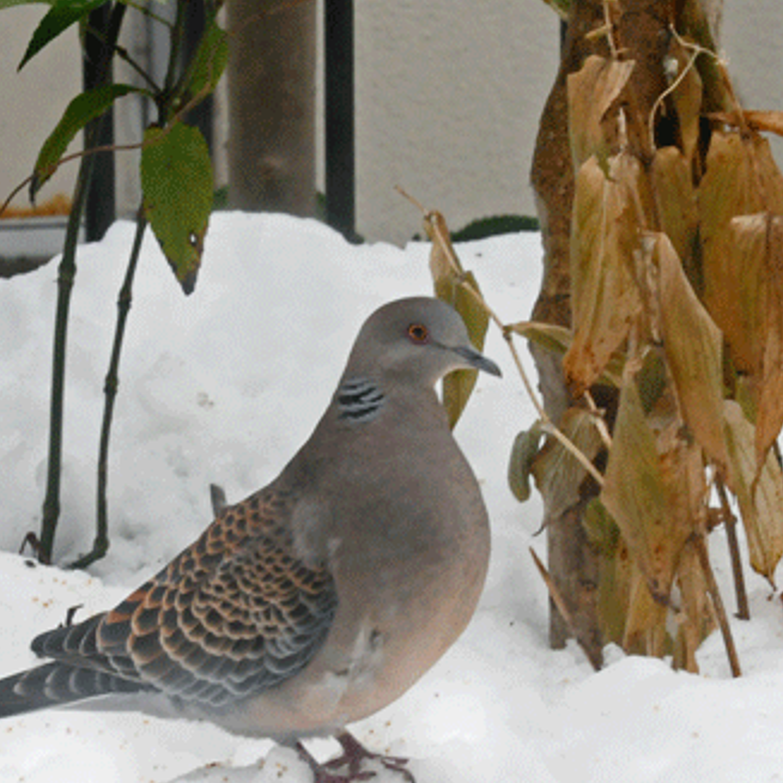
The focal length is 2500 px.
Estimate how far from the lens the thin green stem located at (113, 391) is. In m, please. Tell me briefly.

1.39 metres.

